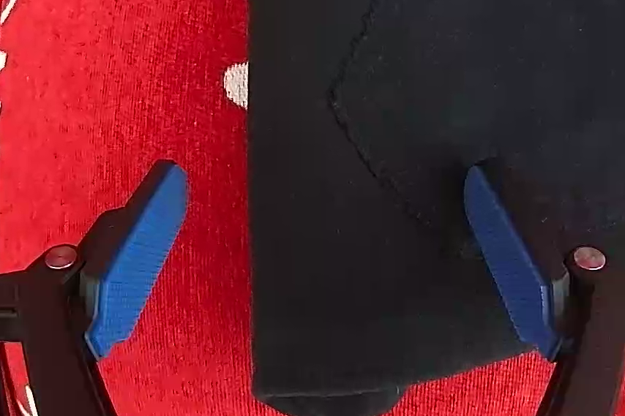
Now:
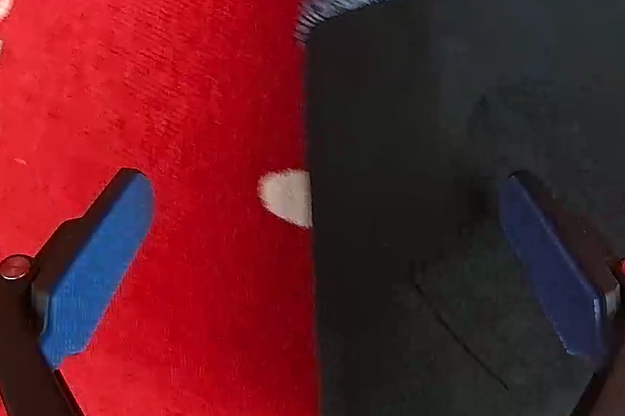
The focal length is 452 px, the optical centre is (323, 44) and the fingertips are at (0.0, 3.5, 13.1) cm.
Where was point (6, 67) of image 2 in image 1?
[24, 5]
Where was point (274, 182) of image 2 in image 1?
[231, 71]
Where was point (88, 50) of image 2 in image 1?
out of view
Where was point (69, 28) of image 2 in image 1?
out of view
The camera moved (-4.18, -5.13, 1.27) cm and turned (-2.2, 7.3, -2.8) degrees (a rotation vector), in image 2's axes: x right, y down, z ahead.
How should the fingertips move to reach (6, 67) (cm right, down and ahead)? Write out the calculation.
Same point in image 1: (24, 5)
Lens distortion: too large to triangulate
Depth ≈ 18.3 cm
Right of the camera ≈ -15.6 cm
Down from the camera ≈ 1.1 cm
From the fingertips = (right, down, depth) − fingertips = (-15.6, 1.1, 18.3) − (0.0, 3.5, 13.1) = (-15.6, -2.4, 5.2) cm
Would closing now pinch that exact spot? no
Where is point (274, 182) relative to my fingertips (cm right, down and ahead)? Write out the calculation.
Same point in image 1: (231, 71)
Lens distortion: small
Without the rotation = (231, 71) rotated by (2.2, -7.3, 2.8) degrees = (168, 48)
Parallax in y = 48 − 182 = -134 px
Pixels from centre = 48 − 44 = 4 px
Depth = (focal length × move down − pixels from centre × move ahead) ÷ parallax = (452 × (-5.13) − 4 × 1.27) ÷ (-134) = (-2318.76 − 5.08) ÷ (-134) = -2323.84 ÷ (-134) = 17.3 cm
Right of the camera ≈ -2.0 cm
Down from the camera ≈ 5.5 cm
From the fingertips = (right, down, depth) − fingertips = (-2.0, 5.5, 17.3) − (0.0, 3.5, 13.1) = (-2.0, 2.0, 4.2) cm
Would closing now pinch that exact spot? no
